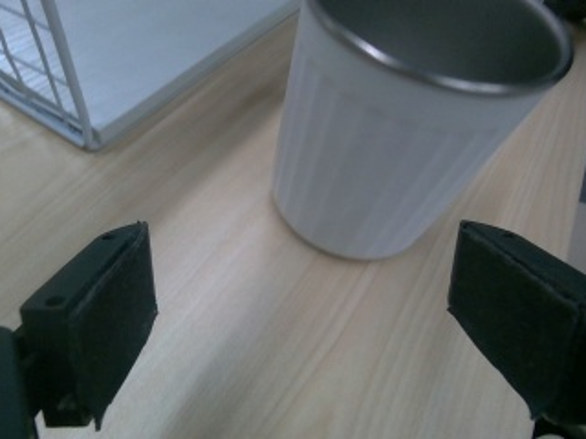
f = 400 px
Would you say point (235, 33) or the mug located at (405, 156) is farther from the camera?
That would be point (235, 33).
